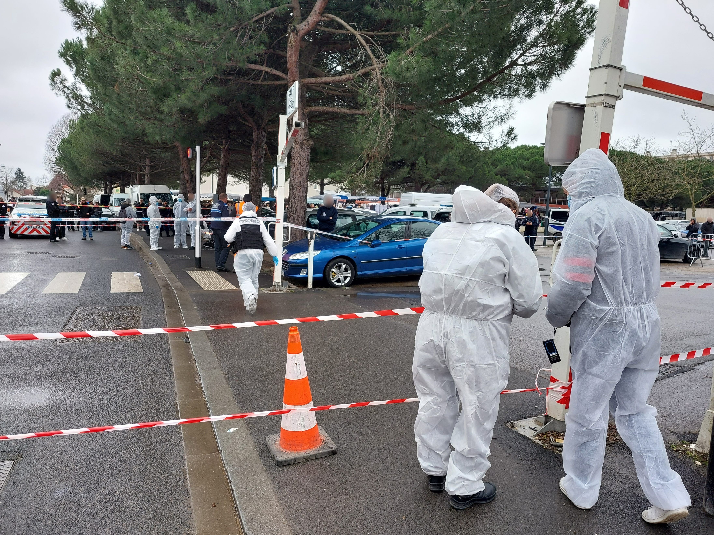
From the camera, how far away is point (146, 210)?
2945 cm

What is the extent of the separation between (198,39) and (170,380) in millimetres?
9913

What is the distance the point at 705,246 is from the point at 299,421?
21.7 m

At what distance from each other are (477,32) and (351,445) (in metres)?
8.96

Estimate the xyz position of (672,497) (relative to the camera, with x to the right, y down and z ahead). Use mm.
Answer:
(1664, 1215, 2771)

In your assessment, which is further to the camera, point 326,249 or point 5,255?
point 5,255

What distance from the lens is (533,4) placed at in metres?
10.4

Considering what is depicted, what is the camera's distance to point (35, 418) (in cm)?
414

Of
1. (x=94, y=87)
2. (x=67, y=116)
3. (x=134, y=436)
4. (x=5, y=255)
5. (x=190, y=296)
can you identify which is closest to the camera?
(x=134, y=436)

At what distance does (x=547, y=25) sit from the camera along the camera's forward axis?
10.9 metres

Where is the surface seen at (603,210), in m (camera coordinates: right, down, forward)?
(1.34, -0.31, 2.86)

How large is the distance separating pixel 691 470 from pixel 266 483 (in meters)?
2.79

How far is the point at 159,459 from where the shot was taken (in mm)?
3553

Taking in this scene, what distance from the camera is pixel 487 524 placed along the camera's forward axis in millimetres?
2836

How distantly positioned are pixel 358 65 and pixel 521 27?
4774mm

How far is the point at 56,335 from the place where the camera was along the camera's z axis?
3285 mm

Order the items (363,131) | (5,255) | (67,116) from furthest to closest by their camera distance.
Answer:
(67,116)
(5,255)
(363,131)

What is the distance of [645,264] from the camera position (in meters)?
2.87

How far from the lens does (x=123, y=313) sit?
7.97 meters

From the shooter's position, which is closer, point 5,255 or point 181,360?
point 181,360

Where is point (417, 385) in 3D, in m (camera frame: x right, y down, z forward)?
(0.36, 0.70, 3.11)

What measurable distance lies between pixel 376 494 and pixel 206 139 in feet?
71.1

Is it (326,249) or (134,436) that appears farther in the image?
(326,249)
